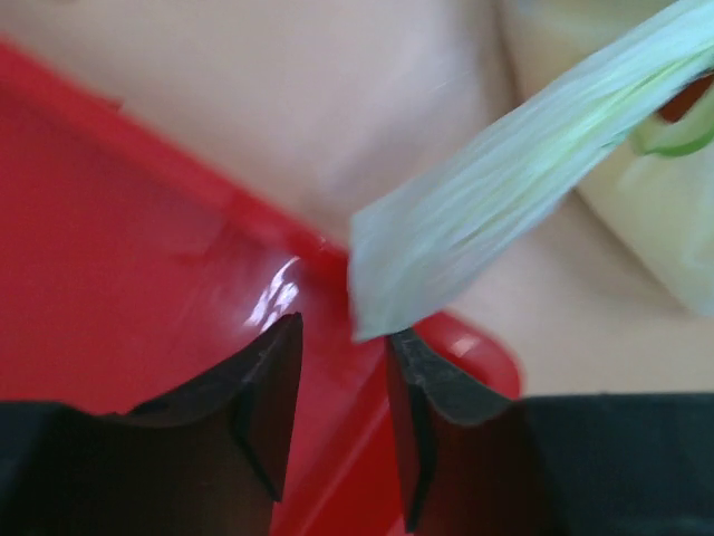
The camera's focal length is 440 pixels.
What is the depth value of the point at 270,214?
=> 15.6 centimeters.
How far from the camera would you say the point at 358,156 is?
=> 22.3 centimeters.
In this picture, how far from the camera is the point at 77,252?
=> 23.4 centimeters.
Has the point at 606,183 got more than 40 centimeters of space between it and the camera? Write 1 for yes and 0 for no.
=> 0
